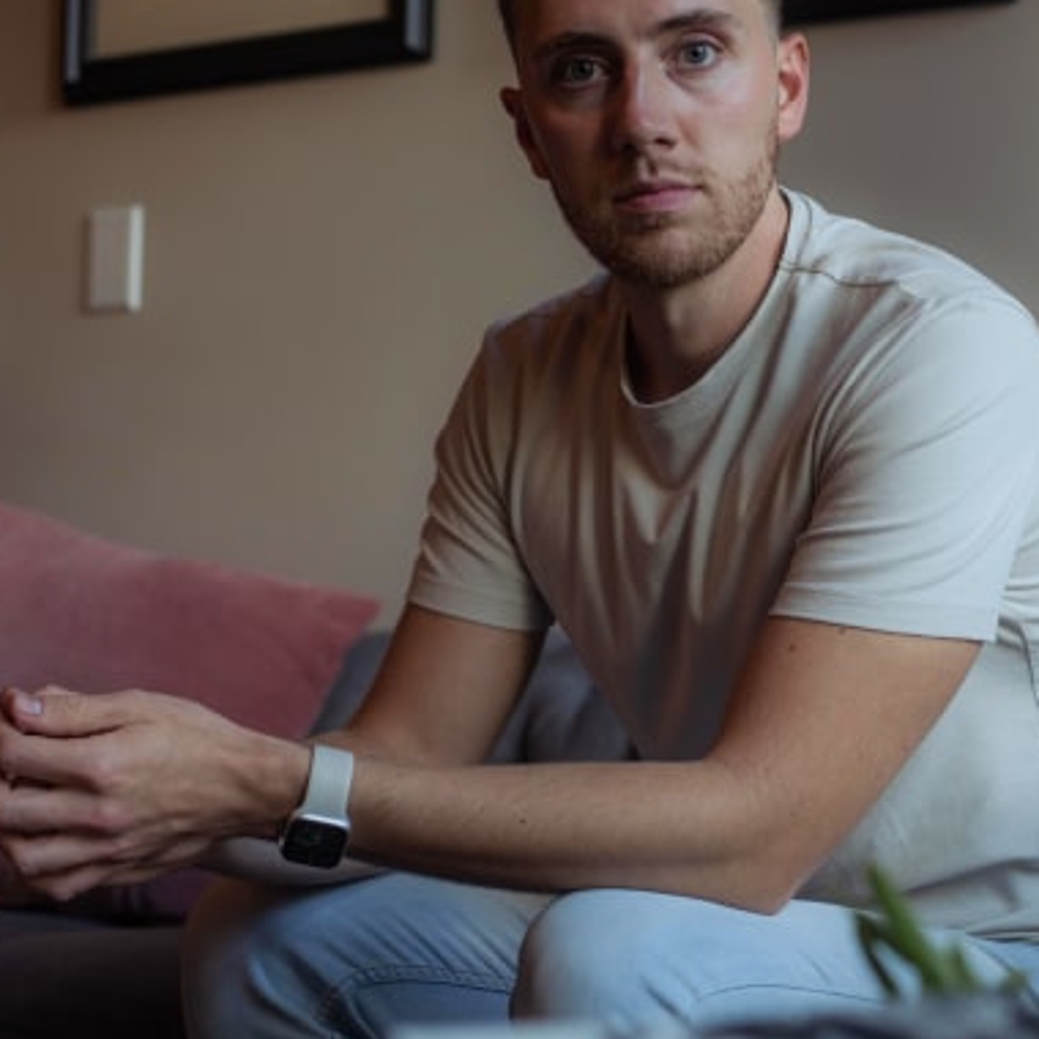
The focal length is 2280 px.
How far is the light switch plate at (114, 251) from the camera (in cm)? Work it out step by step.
Edges: (116, 205), (113, 312)
Real size ≈ 13.7 cm
Size in pixels = √((116 - 113)² + (312 - 205)²) = 107 px
Depth = focal length · real size / size in pixels = 2280 · 13.7 / 107 = 291.9 cm
